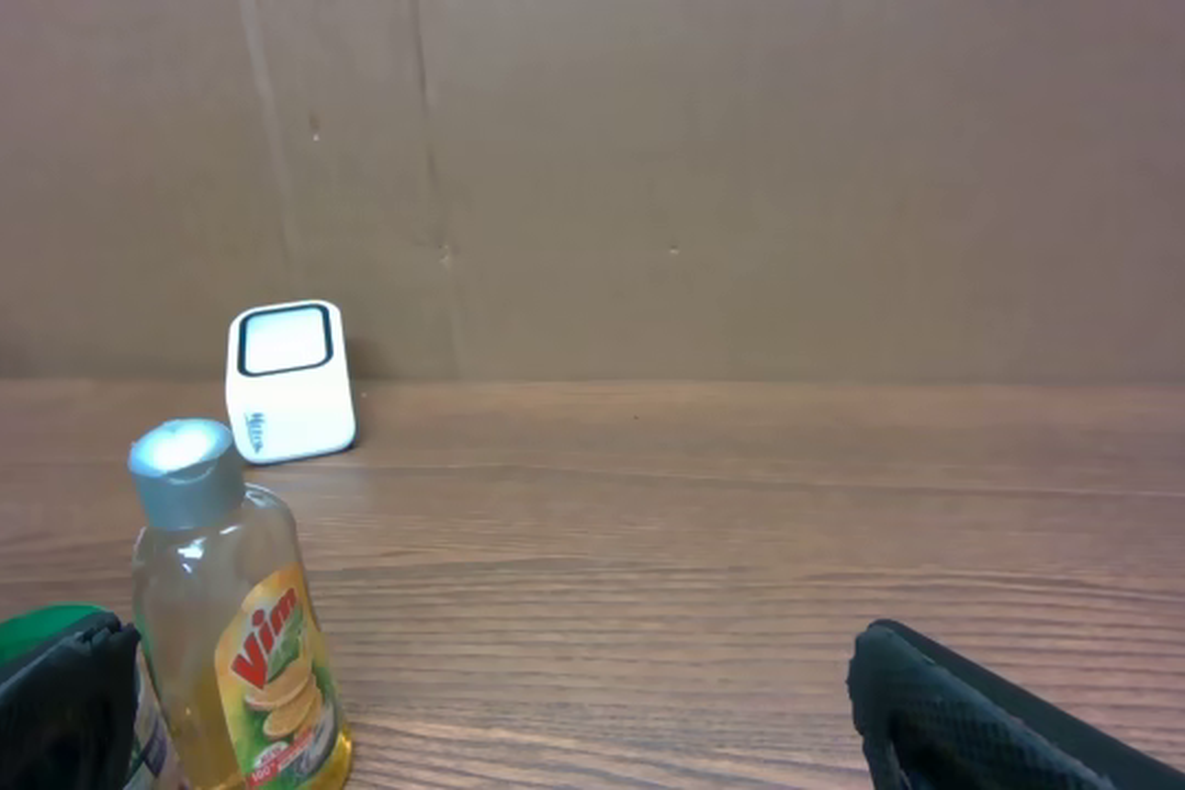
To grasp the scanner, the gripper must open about 8.9 cm.
